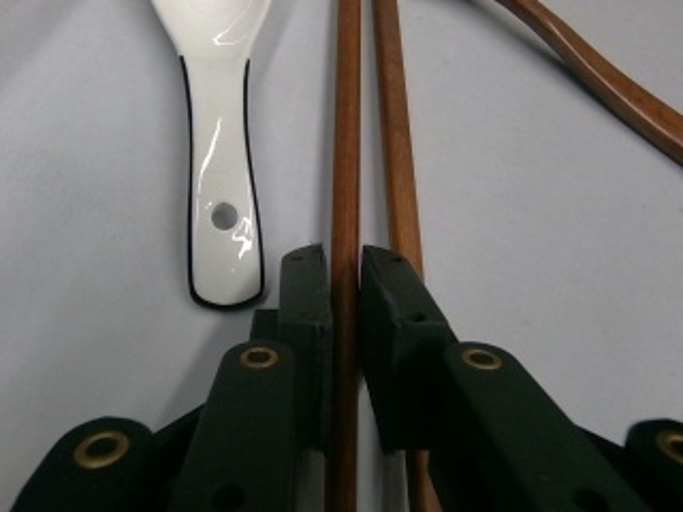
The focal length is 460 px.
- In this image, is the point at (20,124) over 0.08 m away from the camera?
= Yes.
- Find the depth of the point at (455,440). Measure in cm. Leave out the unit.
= 6.5
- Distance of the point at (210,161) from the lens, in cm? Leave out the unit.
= 10.9
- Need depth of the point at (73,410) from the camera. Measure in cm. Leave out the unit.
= 9.2
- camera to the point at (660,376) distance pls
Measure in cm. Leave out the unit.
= 12.7
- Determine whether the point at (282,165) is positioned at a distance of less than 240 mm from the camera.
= Yes.
